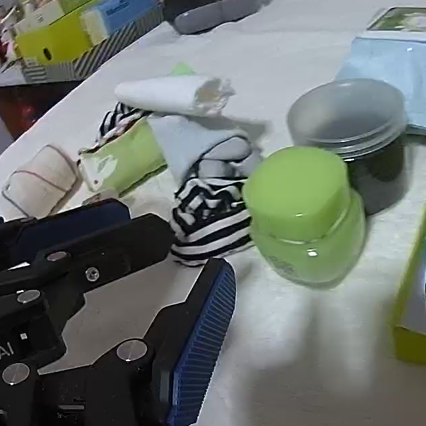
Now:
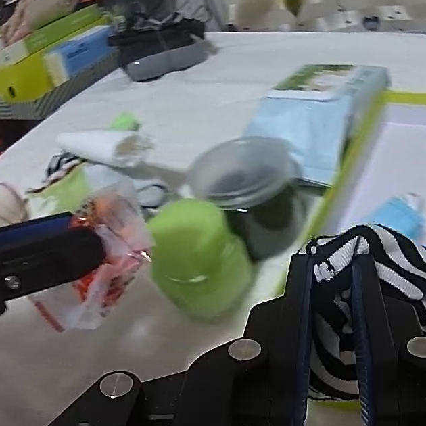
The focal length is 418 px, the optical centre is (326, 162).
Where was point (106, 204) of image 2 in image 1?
moved
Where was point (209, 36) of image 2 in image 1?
out of view
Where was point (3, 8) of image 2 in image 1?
out of view
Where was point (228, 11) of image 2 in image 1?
out of view
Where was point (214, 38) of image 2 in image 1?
out of view
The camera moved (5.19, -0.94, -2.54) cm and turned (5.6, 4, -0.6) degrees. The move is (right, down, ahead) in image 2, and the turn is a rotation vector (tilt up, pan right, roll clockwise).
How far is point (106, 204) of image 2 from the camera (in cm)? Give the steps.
In image 1: it moved, so can't triangulate
Depth by eye ≈ 14.8 cm
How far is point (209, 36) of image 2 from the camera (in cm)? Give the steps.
In image 1: out of view, so can't triangulate
Depth by eye ≈ 76.1 cm
